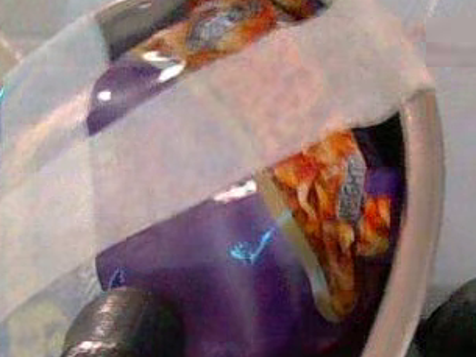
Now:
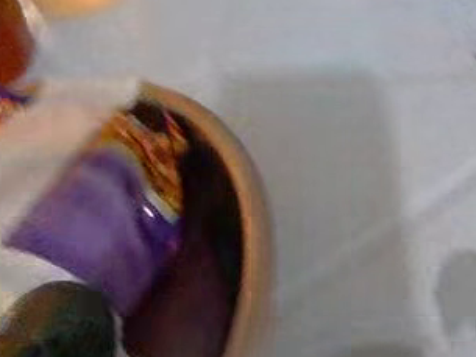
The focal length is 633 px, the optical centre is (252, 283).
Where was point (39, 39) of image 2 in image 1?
out of view
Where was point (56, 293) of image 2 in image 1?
on the gripper
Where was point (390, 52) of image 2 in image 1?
out of view
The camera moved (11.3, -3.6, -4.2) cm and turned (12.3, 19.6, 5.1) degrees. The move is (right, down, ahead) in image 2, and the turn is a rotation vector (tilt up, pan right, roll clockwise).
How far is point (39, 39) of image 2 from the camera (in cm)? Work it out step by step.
In image 1: out of view, so can't triangulate
Depth by eye ≈ 25.8 cm
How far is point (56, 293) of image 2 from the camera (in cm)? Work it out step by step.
In image 1: it moves with the camera, so can't triangulate
Depth by eye ≈ 9.2 cm
